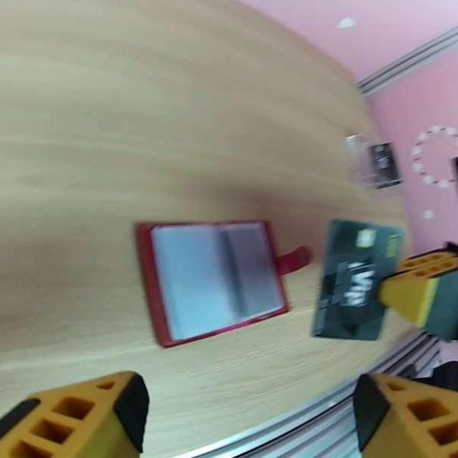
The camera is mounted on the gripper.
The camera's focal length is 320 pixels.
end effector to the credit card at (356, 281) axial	10.8 cm
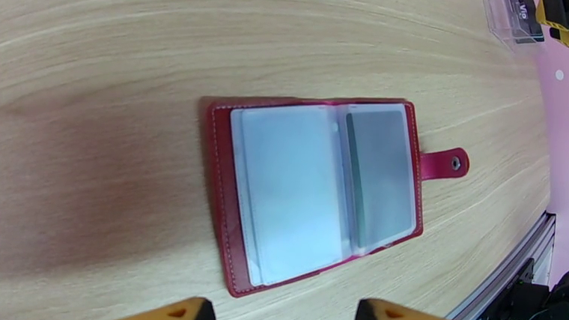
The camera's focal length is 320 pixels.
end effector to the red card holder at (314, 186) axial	9.3 cm
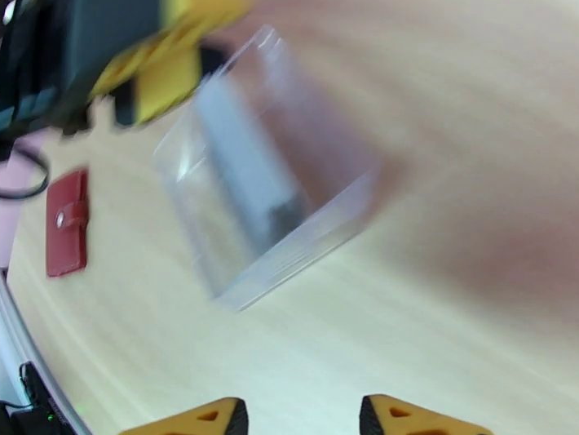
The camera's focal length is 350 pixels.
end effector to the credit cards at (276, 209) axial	7.1 cm
